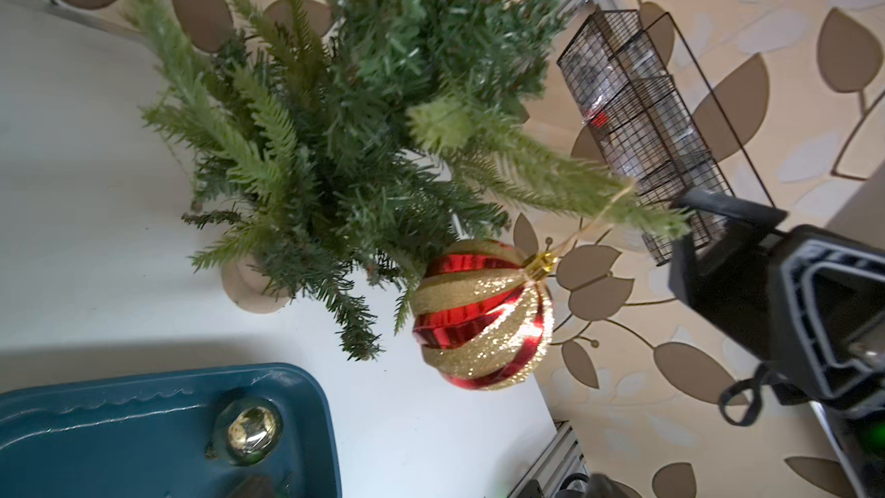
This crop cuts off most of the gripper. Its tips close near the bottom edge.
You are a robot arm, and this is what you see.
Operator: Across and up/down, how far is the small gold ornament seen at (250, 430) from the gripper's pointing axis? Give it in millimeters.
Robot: left by 159 and down by 145
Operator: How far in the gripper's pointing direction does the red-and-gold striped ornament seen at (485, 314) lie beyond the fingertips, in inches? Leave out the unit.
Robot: 3.7
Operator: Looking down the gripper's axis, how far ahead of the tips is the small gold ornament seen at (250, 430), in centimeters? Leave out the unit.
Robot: 15.7
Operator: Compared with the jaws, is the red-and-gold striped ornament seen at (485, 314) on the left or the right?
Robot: right
